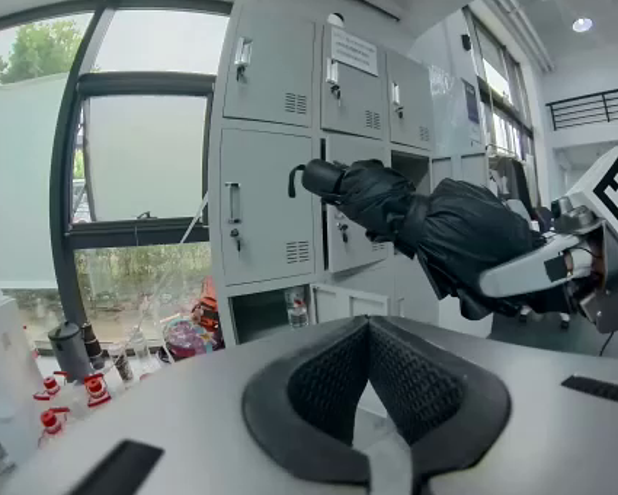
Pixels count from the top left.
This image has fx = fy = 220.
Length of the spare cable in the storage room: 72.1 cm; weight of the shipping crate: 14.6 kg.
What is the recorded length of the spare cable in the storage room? 72.1 cm
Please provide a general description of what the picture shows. A robotic gripper holds a black folded umbrella in front of grey metal lockers, beside a large window with bottles and other items below it.
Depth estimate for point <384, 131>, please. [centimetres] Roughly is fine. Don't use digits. seventy-four centimetres
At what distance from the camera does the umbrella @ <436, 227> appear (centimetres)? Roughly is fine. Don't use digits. seventeen centimetres
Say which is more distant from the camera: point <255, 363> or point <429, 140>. point <429, 140>
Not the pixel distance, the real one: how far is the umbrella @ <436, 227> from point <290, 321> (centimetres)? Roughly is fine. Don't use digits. seventy-two centimetres
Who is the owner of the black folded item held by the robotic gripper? The photo does not show who owns it, so I cannot tell.
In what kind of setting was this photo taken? Indoors, in a room with large windows
